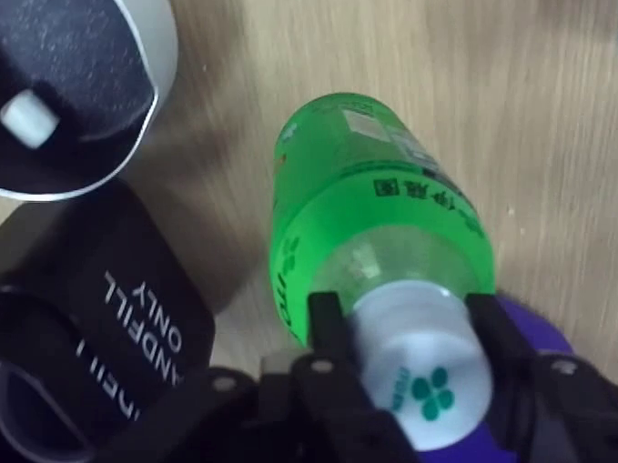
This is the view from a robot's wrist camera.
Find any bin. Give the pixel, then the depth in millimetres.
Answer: (87, 262), 385 mm
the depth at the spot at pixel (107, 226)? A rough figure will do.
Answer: about 424 mm
